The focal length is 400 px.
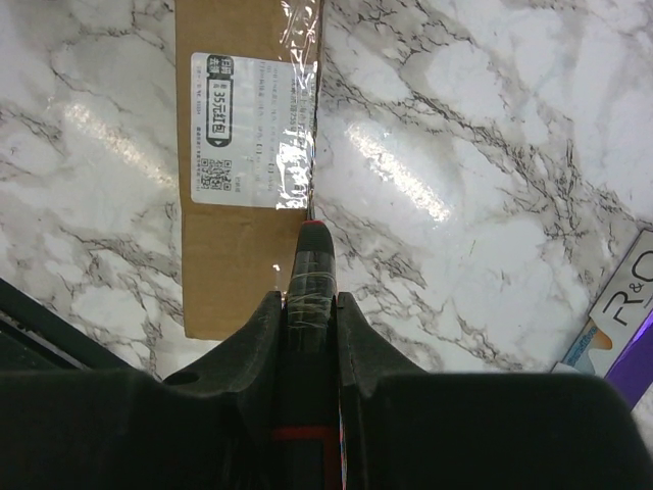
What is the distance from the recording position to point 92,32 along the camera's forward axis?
25.7 centimetres

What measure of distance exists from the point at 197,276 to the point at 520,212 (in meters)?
0.25

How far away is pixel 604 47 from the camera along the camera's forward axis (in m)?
0.28

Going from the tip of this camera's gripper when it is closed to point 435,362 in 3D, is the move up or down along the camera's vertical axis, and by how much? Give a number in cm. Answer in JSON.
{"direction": "down", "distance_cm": 8.1}

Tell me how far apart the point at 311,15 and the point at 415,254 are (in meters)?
0.19

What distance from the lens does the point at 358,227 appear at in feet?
1.01

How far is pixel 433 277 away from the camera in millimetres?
324

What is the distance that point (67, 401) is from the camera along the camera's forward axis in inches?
1.28

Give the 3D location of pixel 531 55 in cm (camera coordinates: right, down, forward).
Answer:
(14.4, -13.6, 28.2)

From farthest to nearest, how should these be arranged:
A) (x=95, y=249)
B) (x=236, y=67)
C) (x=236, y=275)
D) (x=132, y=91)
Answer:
(x=95, y=249) → (x=132, y=91) → (x=236, y=275) → (x=236, y=67)

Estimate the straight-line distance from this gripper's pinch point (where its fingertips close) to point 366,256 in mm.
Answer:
170

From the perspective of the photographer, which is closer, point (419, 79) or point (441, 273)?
point (419, 79)

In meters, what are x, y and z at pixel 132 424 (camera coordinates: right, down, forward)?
(-0.016, 0.014, 0.032)

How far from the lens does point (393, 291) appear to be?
32.4 centimetres

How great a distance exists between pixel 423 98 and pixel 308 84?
0.363ft

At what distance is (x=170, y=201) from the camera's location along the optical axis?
29.1cm

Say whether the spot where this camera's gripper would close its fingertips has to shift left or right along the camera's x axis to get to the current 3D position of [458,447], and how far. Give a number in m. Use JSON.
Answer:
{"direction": "right", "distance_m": 0.016}

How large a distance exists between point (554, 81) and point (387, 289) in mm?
197

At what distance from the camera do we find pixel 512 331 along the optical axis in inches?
13.54

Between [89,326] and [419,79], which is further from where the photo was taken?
[89,326]

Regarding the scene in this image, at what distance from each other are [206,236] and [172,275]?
0.10 m

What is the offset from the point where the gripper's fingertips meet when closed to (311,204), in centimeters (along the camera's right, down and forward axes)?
(-0.4, -4.4, 7.9)

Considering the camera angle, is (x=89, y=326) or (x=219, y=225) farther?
(x=89, y=326)

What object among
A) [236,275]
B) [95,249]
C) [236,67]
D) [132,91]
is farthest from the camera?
[95,249]

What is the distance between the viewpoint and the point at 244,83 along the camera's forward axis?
8.05 inches

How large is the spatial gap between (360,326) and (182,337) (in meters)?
0.26

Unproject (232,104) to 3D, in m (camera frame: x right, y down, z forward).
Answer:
(-0.050, -0.074, 0.206)
